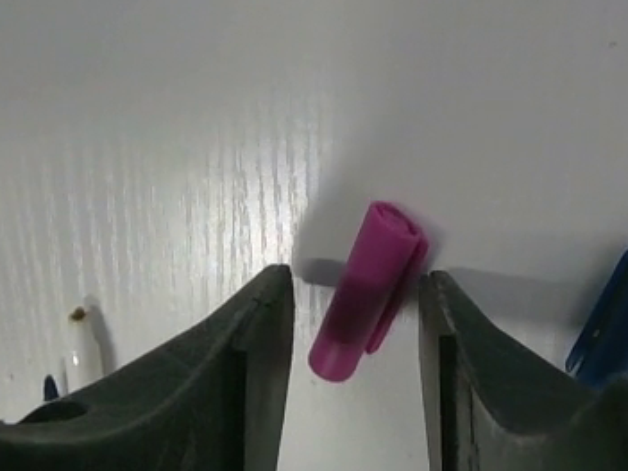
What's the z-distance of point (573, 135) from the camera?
roughly 12.8 cm
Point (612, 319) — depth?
roughly 13.6 cm
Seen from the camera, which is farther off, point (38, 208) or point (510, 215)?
point (38, 208)
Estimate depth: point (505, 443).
roughly 6.3 cm
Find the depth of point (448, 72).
roughly 13.0 cm
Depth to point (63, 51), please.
roughly 14.9 cm
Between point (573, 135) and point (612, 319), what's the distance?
roughly 3.8 cm
